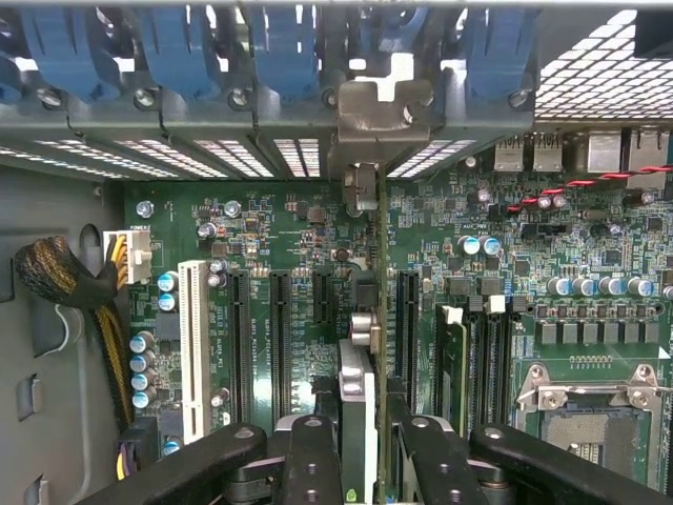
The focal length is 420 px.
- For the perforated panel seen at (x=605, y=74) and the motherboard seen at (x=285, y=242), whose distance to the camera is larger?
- The motherboard.
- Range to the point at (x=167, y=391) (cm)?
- 20.4 centimeters.
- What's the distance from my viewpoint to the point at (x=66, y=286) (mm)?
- 134 millimeters.
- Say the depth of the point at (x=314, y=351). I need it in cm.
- 20.4 centimeters.
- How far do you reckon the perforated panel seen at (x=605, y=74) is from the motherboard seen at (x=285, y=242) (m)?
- 0.139 meters.
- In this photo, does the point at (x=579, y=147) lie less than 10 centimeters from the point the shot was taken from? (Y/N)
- N.
